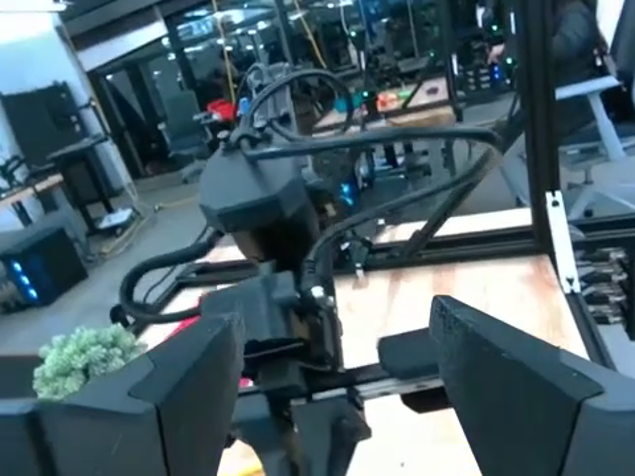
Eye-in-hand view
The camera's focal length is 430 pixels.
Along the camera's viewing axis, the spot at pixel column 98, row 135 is 460 centimetres out.
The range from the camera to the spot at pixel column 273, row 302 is 22 centimetres.
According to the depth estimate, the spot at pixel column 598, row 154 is 199 centimetres from the camera.
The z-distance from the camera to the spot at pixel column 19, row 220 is 379 centimetres.
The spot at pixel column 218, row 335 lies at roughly 8 centimetres from the camera.
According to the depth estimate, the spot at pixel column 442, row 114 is 184 centimetres from the camera.
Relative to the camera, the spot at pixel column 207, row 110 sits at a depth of 501 centimetres.
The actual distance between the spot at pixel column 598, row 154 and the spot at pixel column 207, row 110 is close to 412 centimetres.
